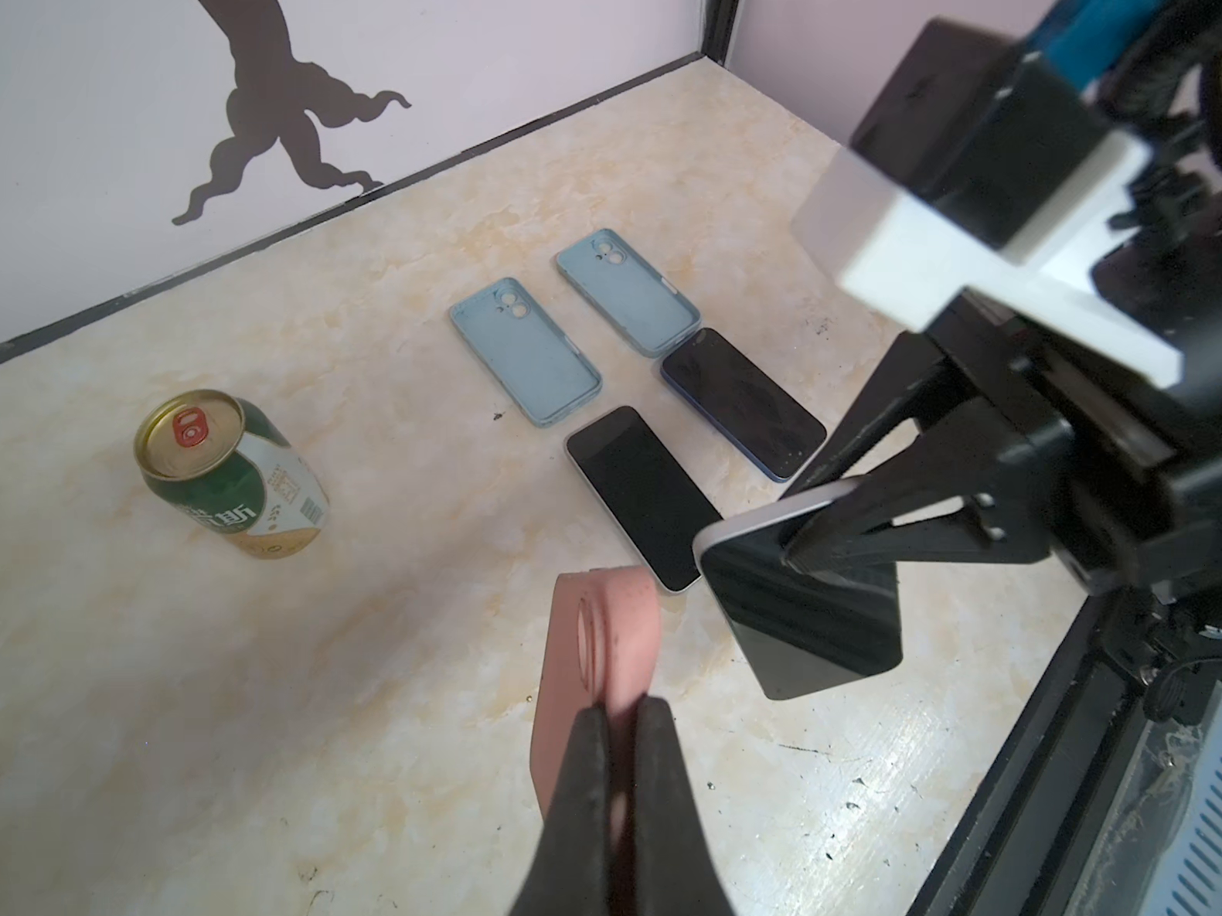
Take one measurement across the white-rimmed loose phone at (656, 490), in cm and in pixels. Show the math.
Physical span ≈ 6.8 cm
Edges: (615, 520), (684, 470)
Span in pixels = sqrt((684 - 615)^2 + (520 - 470)^2) = 85 px
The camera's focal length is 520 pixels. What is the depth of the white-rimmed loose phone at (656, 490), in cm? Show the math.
Depth = focal length * physical span / span in pixels = 520 * 6.8 / 85 = 41.6 cm
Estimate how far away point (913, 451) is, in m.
0.159
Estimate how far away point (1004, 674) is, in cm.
37.2
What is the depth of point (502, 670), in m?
0.347
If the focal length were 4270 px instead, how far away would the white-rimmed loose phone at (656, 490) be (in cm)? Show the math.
Depth = focal length * physical span / span in pixels = 4270 * 6.8 / 85 = 341.6 cm
